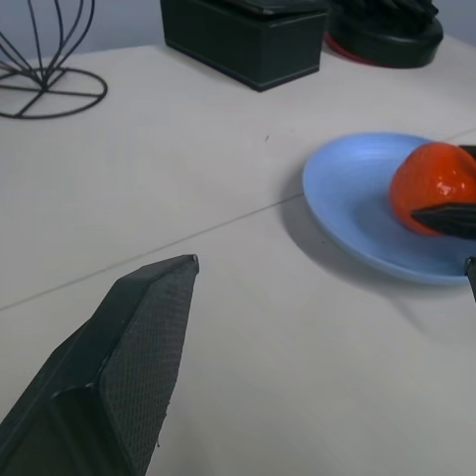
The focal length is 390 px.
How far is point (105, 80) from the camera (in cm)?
48.4
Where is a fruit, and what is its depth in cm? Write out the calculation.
Pixel: (440, 174)
Edge pixels: (396, 215), (472, 158)
Size in pixels = √((472 - 396)² + (215 - 158)²) = 95 px
Actual size ≈ 7.0 cm
Distance = focal length × actual size / size in pixels = 390 × 7.0 / 95 = 28.7 cm
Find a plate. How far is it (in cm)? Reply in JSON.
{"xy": [348, 174], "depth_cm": 37.4}
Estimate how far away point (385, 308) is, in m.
0.273
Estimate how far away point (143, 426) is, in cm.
6.9
